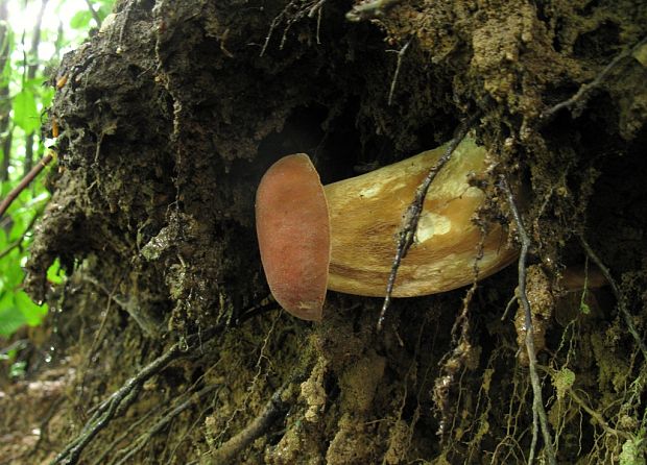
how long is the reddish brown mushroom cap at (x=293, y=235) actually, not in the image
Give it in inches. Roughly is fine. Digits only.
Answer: 3
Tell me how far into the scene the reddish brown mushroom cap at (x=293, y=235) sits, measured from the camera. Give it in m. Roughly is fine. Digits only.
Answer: 0.44
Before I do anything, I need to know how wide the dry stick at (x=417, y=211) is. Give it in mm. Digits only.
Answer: 6
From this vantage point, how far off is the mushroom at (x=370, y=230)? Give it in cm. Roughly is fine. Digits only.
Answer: 45
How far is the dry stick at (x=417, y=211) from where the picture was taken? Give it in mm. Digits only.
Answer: 406
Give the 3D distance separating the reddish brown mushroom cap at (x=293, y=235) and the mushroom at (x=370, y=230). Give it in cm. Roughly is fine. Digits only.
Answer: 4
